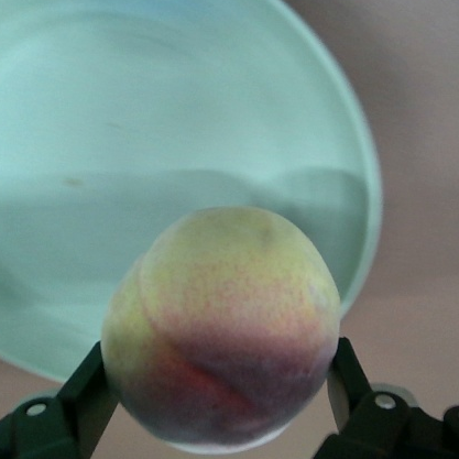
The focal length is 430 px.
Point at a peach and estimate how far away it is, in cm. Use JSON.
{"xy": [220, 329], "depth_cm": 11.7}
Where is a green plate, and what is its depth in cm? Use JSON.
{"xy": [100, 86], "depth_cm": 17.1}
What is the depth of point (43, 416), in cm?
10.6
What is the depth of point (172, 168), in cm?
18.7
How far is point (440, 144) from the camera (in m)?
0.178
